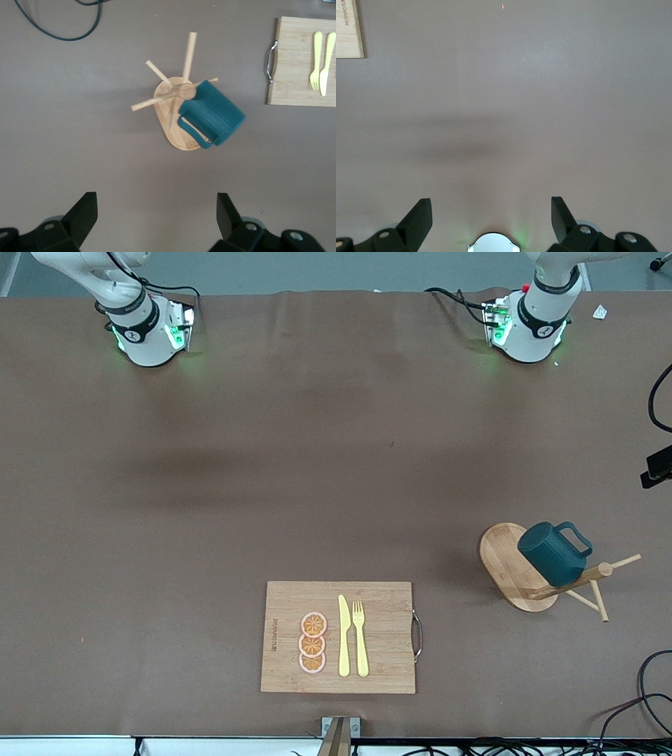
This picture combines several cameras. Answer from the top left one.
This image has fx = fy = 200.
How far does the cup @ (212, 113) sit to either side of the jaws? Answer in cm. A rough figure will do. right by 8 centimeters
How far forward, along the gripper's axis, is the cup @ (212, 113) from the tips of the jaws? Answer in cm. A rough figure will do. roughly 18 centimeters
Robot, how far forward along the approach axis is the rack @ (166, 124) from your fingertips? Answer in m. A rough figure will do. roughly 0.42 meters
